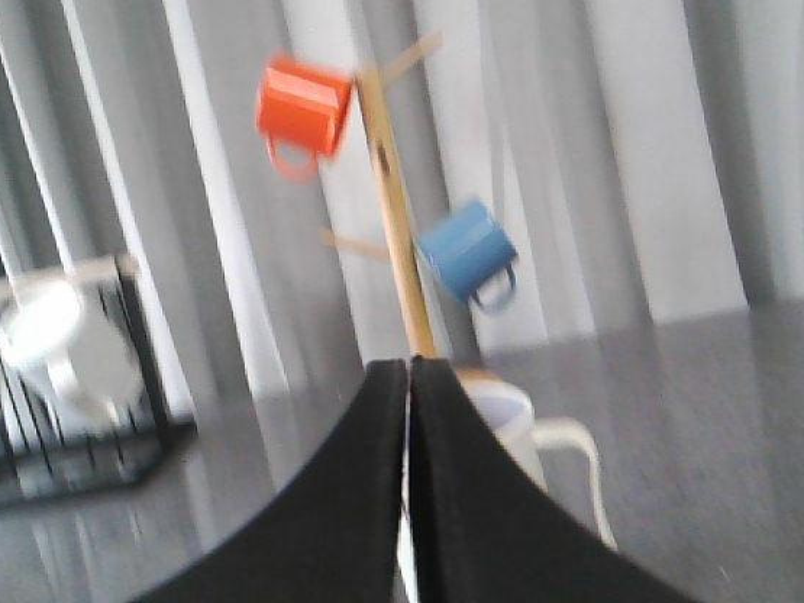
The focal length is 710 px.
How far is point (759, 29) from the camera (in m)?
0.685
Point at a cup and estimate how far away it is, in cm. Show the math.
Pixel: (302, 102)
Opposite edges: (257, 107), (341, 135)
Size in the image = √((341 − 257)² + (135 − 107)²) = 89 px
Real size ≈ 7.3 cm
Depth = focal length × real size / size in the image = 710 × 7.3 / 89 = 58.2 cm
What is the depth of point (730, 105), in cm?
71.5
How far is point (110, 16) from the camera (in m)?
0.790
